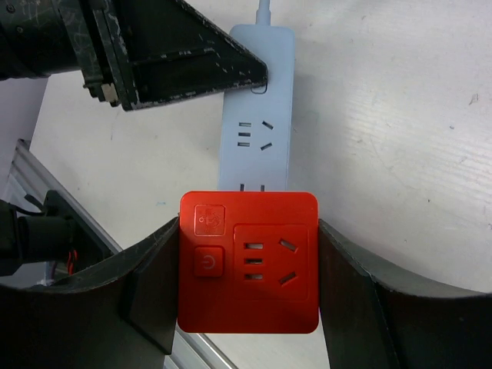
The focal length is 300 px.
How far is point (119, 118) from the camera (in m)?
0.40
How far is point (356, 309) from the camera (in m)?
0.09
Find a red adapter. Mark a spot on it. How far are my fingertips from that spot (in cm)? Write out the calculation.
Where the fingertips would meet: pixel (249, 225), depth ≈ 14.9 cm
Red adapter: pixel (248, 244), depth ≈ 12.8 cm
Forward = object depth − fingertip depth = 12.8 − 14.9 = -2.1 cm
Right of the fingertips ≈ 0.0 cm
Down from the fingertips ≈ 0.5 cm
Total distance = √(forward² + right² + down²) = √((-2.1)² + 0.0² + 0.5²) = 2.2 cm
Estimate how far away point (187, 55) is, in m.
0.17
